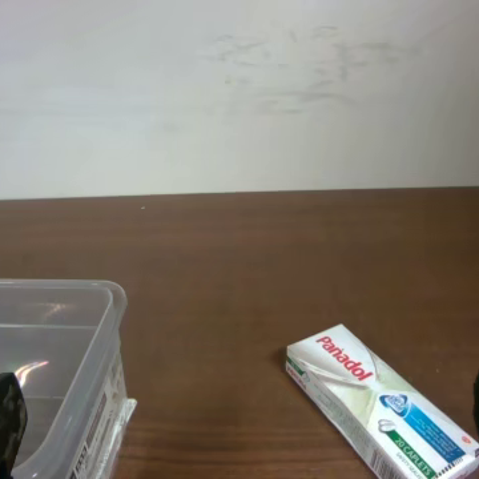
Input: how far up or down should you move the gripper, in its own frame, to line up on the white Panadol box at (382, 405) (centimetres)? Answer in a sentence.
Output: Go 12.8 centimeters down.
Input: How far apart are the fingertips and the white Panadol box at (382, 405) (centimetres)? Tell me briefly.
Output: Approximately 19.8 centimeters.
